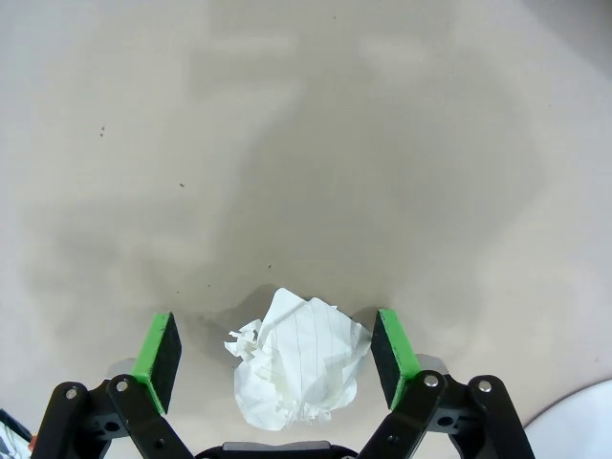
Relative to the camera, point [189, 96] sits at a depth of 4.0in.
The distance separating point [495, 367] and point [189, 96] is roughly 7.7in.
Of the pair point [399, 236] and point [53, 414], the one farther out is point [399, 236].
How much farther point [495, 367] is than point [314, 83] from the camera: 2.5in.
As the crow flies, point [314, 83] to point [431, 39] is 1.6in.
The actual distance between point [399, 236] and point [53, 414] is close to 5.1in.
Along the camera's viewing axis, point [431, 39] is 3.6in out.
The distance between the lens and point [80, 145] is 4.3in.
